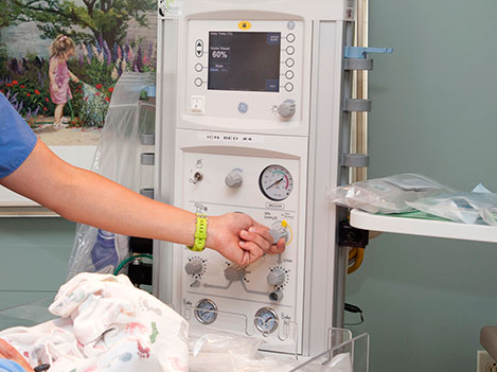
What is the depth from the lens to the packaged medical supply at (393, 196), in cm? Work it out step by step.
Opposite edges: (337, 205), (446, 186)
Physical span across the line of sight ≈ 17.6 cm
Span in the image = √((446 - 337)² + (205 - 186)²) = 111 px
Focal length ≈ 950 px
Depth = focal length · physical span / span in the image = 950 · 17.6 / 111 = 150.6 cm
